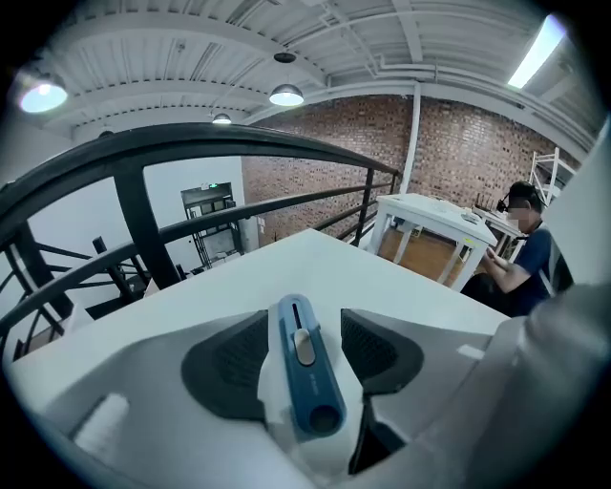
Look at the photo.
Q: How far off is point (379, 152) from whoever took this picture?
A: 224 centimeters
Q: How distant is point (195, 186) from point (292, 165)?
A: 354 centimeters
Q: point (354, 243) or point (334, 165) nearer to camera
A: point (354, 243)
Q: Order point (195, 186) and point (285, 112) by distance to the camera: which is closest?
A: point (285, 112)
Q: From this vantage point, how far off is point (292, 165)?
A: 365 centimeters
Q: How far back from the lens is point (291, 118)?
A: 310 centimeters
